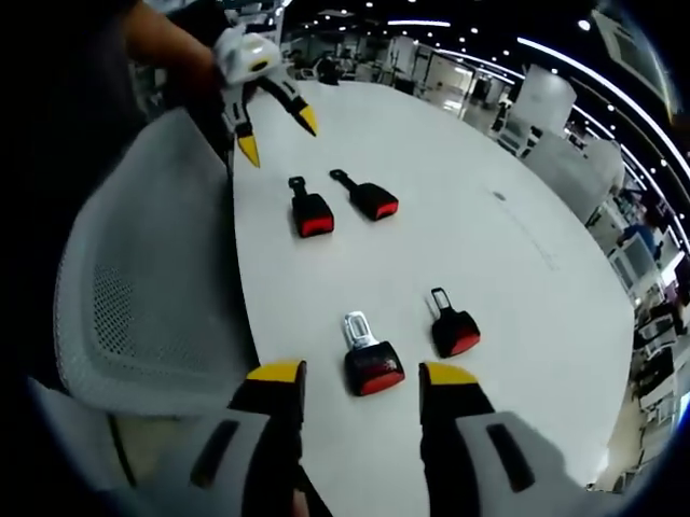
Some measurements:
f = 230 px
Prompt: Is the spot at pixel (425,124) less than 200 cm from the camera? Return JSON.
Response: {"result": true}

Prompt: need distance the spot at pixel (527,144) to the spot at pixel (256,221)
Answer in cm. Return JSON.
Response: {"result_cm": 318.3}

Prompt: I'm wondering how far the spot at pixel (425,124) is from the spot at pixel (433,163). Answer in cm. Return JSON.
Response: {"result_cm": 41.4}

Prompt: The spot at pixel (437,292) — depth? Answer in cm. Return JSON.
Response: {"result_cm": 28.2}

